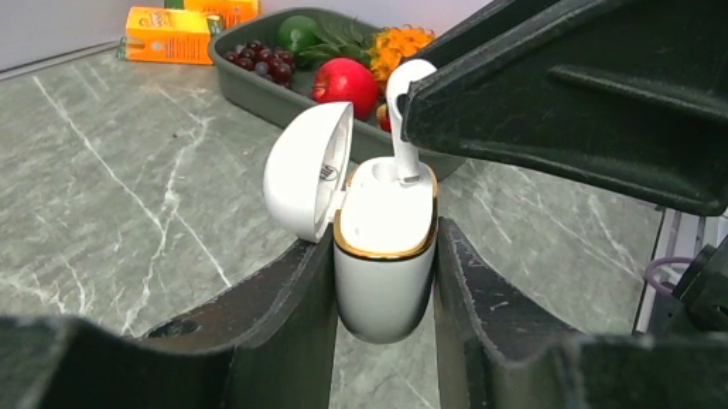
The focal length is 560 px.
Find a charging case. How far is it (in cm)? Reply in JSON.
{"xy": [383, 220], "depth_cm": 12.1}
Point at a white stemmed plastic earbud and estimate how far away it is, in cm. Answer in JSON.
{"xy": [412, 71], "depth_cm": 13.4}
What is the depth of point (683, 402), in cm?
3.2
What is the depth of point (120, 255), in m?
0.460
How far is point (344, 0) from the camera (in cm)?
84.4
